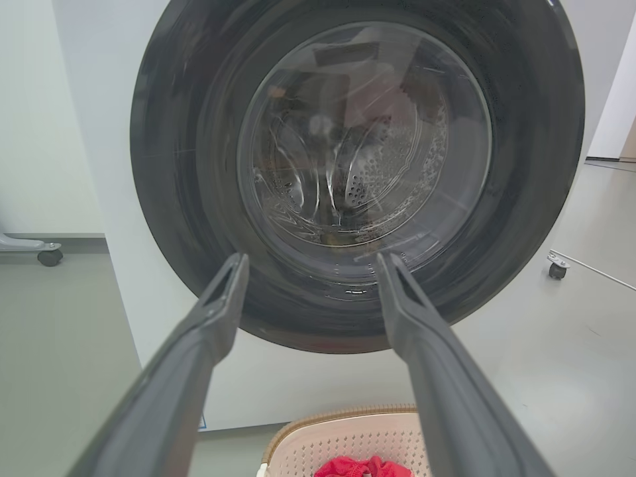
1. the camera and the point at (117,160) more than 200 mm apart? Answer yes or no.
yes
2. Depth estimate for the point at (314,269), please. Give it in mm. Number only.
427
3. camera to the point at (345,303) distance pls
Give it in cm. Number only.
43.5
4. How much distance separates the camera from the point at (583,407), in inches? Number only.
27.6
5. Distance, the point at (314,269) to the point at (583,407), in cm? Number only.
74.8
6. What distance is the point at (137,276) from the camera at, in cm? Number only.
40.1
